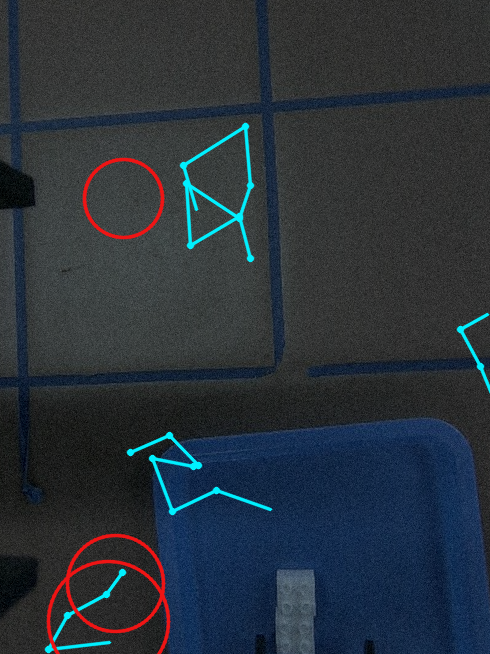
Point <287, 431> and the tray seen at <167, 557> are 15.0cm apart.
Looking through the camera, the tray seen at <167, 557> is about 47.8cm away.
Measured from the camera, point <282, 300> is 51.6cm away.
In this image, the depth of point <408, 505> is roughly 49.3cm.
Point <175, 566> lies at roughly 47.8cm from the camera.
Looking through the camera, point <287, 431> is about 47.5cm away.
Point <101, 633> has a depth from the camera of 50.7cm.
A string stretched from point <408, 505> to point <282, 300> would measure 21.2cm.
